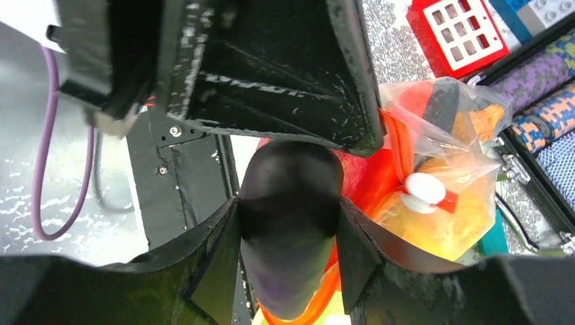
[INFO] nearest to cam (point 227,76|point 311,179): point 227,76
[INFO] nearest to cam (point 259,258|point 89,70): point 89,70
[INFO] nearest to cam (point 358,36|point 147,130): point 358,36
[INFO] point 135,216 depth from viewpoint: 38.5 centimeters
